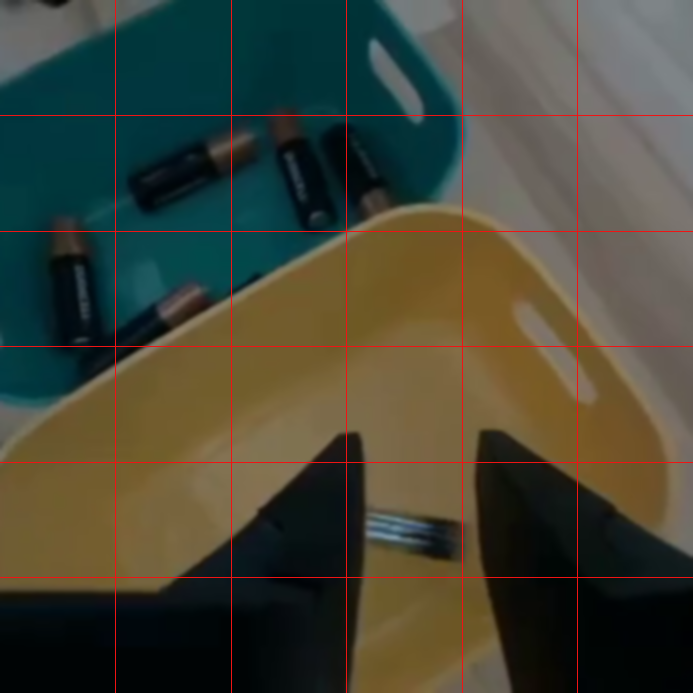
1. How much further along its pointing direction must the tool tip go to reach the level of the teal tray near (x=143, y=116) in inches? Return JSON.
{"answer_in": 5}
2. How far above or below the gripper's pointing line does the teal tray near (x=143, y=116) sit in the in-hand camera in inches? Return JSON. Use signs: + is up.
{"up_in": 2}
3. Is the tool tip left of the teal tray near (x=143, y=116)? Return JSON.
{"answer": false}
